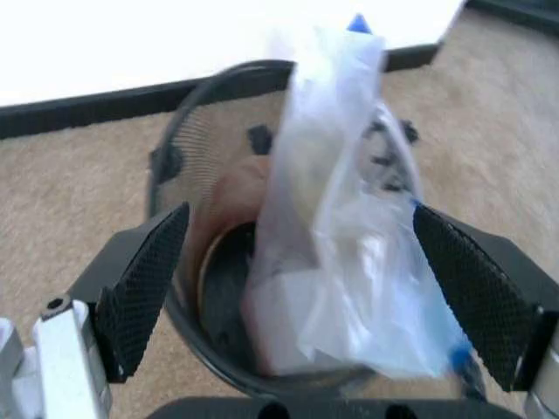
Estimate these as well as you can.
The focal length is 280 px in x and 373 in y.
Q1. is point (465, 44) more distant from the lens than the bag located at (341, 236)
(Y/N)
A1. Y

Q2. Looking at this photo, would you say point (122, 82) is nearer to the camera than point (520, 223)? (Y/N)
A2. Y

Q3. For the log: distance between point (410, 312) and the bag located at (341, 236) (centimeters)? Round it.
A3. 6 centimetres

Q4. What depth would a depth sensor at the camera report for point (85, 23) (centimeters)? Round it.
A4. 39 centimetres

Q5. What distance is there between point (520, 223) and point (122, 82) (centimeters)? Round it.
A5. 83 centimetres

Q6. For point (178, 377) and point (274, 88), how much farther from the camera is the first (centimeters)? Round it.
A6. 9 centimetres

